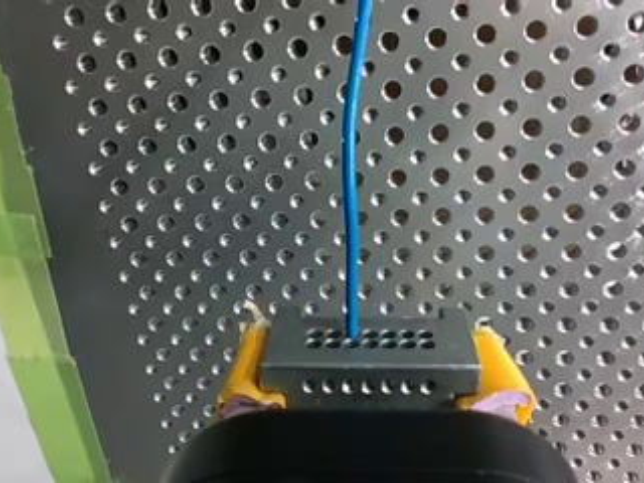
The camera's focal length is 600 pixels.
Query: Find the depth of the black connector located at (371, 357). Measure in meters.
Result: 0.121 meters.
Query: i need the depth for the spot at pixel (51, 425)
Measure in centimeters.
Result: 39.2 centimeters.
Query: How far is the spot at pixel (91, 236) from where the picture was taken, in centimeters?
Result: 32.8 centimeters.
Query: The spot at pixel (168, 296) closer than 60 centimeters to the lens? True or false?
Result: True.
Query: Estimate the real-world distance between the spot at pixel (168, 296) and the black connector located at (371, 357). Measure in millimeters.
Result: 233 millimeters.
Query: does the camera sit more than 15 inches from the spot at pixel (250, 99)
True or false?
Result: False.
